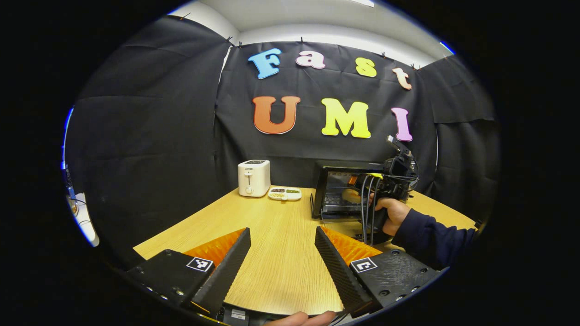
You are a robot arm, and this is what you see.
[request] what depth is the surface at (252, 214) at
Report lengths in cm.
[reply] 43.3 cm.
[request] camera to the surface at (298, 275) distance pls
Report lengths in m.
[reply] 0.184 m.
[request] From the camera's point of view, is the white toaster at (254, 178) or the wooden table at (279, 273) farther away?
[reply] The white toaster.
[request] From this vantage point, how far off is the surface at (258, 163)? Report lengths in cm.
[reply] 66.1 cm.
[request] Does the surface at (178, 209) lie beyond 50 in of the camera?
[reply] No.
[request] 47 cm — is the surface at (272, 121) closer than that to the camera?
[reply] No.
